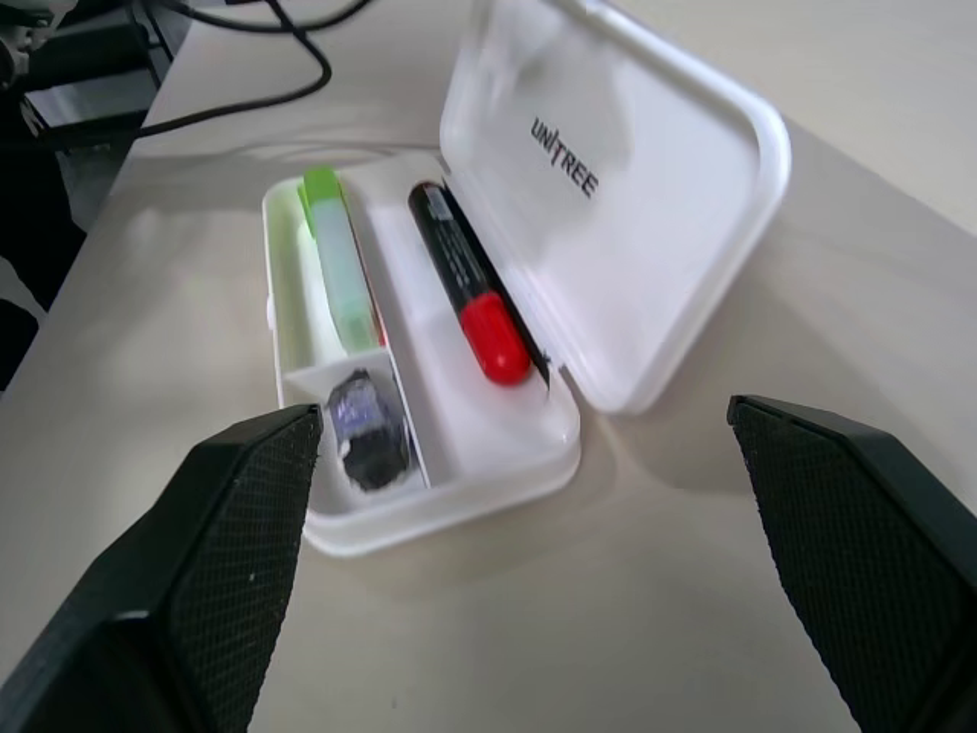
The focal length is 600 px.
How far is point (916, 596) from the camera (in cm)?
6.2
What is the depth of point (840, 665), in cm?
7.3
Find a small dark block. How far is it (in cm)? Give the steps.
Pixel: (367, 428)
Opposite edges: (337, 439), (403, 420)
Size in pixels = √((403 - 337)² + (439 - 420)²) = 69 px
Real size ≈ 2.3 cm
Depth = focal length · real size / size in pixels = 600 · 2.3 / 69 = 20.0 cm
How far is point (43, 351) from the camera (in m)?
0.265
